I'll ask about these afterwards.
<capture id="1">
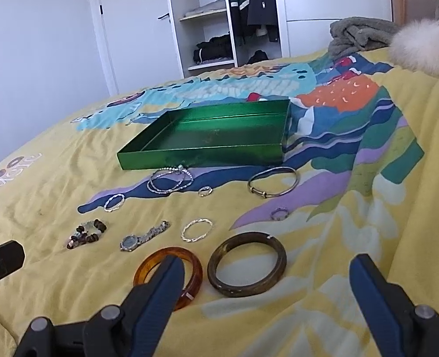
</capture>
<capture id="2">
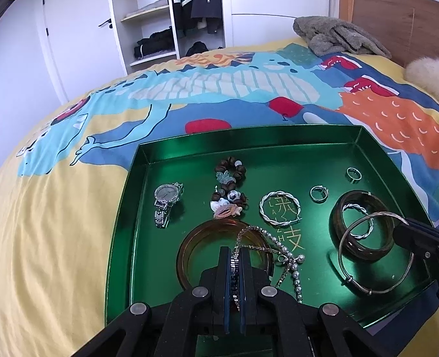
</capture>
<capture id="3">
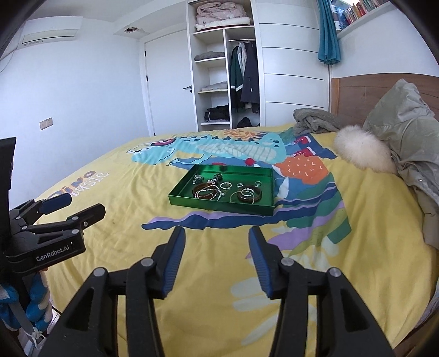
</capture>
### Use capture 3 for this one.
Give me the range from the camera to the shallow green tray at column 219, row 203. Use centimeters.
44.4

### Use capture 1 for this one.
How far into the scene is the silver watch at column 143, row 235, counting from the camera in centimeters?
32.8

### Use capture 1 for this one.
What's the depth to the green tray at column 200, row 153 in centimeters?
42.8

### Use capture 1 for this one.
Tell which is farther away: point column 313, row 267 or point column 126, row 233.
point column 126, row 233

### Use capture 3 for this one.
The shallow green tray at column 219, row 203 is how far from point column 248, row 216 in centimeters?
8.2

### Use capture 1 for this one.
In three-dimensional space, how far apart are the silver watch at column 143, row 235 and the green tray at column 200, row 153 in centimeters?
16.2

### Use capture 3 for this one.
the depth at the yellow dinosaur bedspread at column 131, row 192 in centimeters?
56.8

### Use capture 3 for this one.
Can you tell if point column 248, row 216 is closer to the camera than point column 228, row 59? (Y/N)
Y

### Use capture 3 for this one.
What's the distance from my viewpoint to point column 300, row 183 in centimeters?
48.8

